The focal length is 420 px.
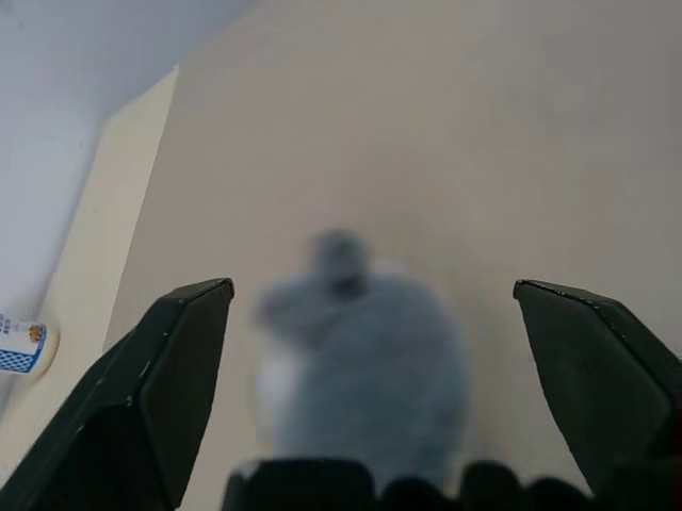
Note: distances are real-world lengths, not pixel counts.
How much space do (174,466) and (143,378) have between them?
17 mm

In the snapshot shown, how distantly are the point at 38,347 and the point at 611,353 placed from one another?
56.9 cm

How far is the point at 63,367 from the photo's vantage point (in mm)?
462

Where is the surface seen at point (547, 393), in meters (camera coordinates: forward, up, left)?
(0.088, -0.029, -0.044)

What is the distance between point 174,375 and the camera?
6.8 centimetres

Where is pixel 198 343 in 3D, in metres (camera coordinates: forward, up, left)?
(0.079, -0.016, 0.027)

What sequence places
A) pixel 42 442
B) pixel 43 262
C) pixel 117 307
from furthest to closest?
pixel 43 262
pixel 117 307
pixel 42 442

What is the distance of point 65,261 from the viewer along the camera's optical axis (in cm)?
59.9

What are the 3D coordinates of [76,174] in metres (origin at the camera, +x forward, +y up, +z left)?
(0.635, 0.129, 0.403)

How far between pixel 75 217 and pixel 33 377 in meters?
0.261

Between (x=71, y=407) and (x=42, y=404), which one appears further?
(x=42, y=404)

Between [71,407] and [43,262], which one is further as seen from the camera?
[43,262]

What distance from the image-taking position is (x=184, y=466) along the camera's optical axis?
0.235 feet

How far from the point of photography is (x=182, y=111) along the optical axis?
0.552 metres

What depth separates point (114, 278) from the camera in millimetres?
475

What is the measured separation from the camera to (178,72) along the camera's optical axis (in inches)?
24.64

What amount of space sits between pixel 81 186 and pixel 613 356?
2.427 feet

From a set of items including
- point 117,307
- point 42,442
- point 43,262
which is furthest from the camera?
point 43,262

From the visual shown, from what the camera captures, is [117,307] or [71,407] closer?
[71,407]

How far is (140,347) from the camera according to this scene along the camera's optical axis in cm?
6.7

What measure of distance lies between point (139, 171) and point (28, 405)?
0.310 metres

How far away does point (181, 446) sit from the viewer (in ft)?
0.230
